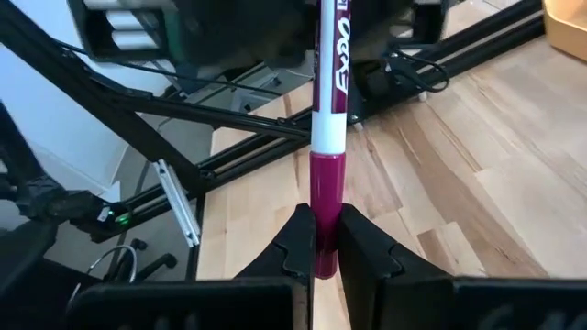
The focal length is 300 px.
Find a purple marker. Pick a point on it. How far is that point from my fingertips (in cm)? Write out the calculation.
Where the fingertips would meet: at (328, 216), depth ≈ 10.9 cm
Purple marker: at (333, 36), depth ≈ 8.1 cm
Ahead = object depth − fingertip depth = 8.1 − 10.9 = -2.8 cm
Right of the fingertips ≈ -0.1 cm
Down from the fingertips ≈ -5.4 cm
Distance = √(ahead² + right² + down²) = √((-2.8)² + (-0.1)² + (-5.4)²) = 6.1 cm
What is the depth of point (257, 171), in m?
0.537
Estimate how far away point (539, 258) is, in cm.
26.9
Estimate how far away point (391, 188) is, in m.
0.387
